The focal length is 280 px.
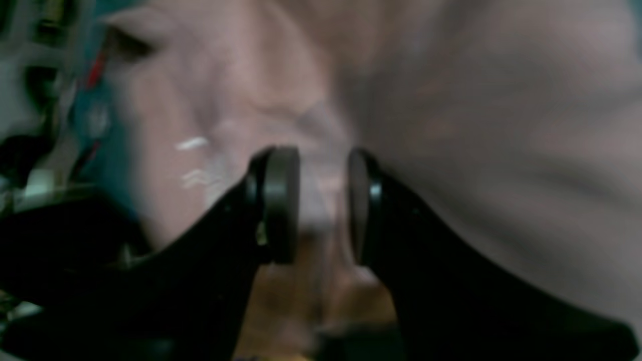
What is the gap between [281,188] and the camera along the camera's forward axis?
0.279 ft
